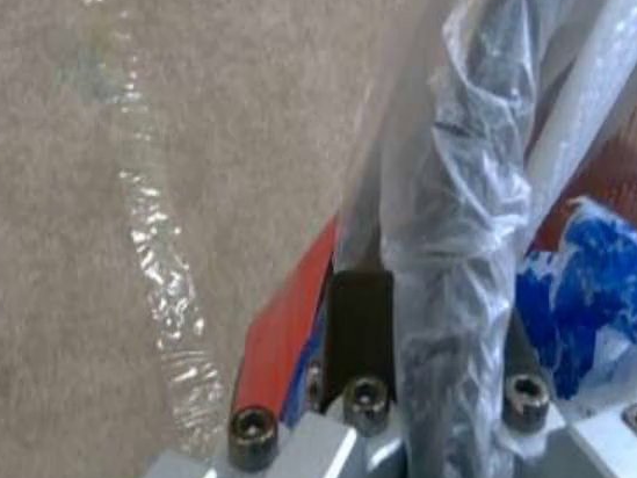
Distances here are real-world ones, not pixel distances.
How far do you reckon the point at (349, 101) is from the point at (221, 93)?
15.1cm
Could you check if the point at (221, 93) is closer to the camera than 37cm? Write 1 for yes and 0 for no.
0
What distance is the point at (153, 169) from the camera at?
54.4cm
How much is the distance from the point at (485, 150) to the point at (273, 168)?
47.5cm
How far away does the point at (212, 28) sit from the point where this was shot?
63.1cm
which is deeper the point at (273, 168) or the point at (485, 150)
the point at (273, 168)
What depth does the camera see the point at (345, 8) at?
72.0cm
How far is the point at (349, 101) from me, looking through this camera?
66.1cm
